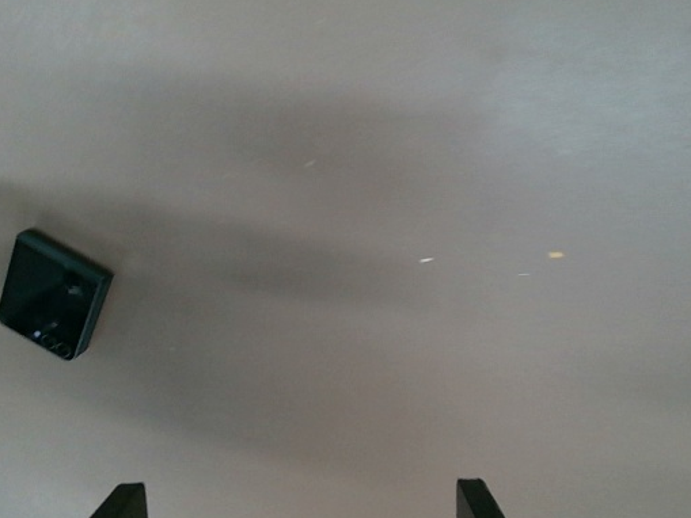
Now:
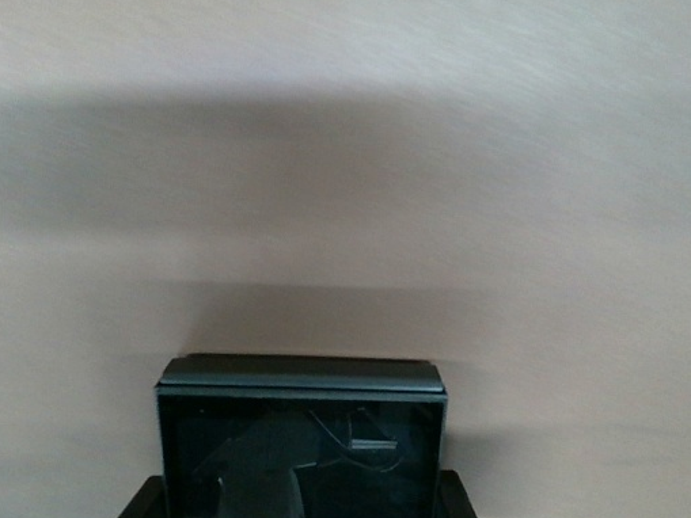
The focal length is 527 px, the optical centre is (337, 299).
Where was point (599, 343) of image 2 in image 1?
out of view
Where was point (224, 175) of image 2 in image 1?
[668, 280]
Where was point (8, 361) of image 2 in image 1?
[541, 329]
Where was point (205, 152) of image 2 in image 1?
[665, 271]
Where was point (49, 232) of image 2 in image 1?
[587, 285]
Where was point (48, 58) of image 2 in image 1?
[621, 226]
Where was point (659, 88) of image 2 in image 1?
out of view
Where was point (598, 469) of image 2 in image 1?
out of view
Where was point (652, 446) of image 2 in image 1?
out of view
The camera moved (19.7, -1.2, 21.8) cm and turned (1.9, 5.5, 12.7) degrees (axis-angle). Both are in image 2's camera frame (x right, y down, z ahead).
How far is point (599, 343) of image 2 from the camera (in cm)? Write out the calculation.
In image 1: out of view, so can't triangulate
Estimated depth ≈ 14.1 cm
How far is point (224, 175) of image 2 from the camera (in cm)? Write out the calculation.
In image 1: (668, 280)
Lens distortion: small
Without the rotation = (668, 280) rotated by (-1.9, -5.5, -12.7) degrees = (591, 235)
Parallax in x = 591 - 224 = 367 px
Pixels from centre = 591 - 337 = 254 px
Depth = (focal length × move right - pixels from centre × move ahead) / parallax = (527 × 19.7 - 254 × 21.8) / 367 = (10381.9 - 5537.2) / 367 = 4844.7 / 367 = 13.2 cm
